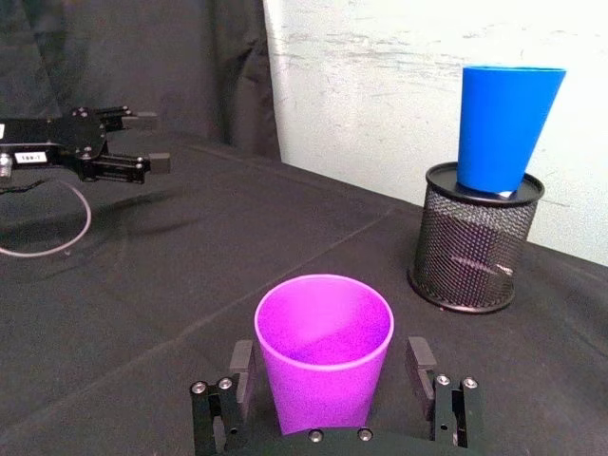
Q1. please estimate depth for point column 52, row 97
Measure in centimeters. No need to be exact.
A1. roughly 68 cm

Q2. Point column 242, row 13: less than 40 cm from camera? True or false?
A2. false

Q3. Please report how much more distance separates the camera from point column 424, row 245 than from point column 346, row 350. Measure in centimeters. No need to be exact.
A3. roughly 10 cm

